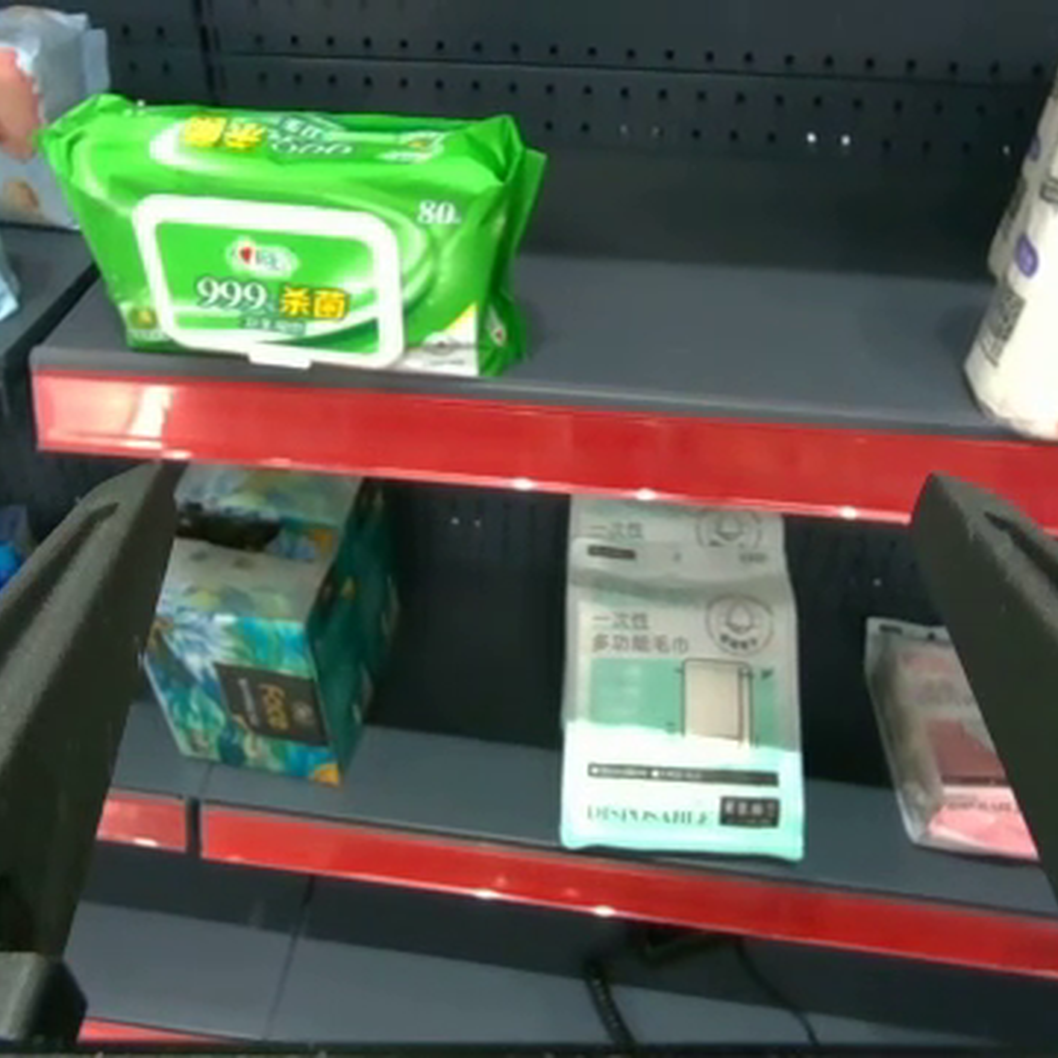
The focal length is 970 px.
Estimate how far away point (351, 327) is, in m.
0.417
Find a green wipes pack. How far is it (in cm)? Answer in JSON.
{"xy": [298, 233], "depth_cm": 39.2}
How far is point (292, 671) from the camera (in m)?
0.635
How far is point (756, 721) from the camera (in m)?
0.694
